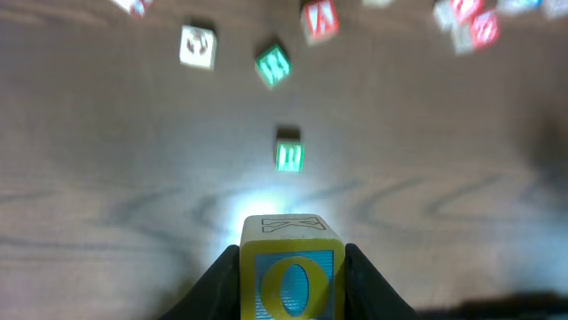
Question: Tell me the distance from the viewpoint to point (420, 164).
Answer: 36.8 centimeters

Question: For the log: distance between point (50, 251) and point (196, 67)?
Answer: 28.5 centimeters

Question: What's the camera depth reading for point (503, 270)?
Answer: 41.8 centimeters

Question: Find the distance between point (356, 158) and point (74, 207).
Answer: 34.3 centimeters

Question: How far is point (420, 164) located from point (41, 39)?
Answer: 45.0 centimeters

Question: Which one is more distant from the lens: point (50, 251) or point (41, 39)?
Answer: point (50, 251)

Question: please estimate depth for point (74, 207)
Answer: 33.7 centimeters

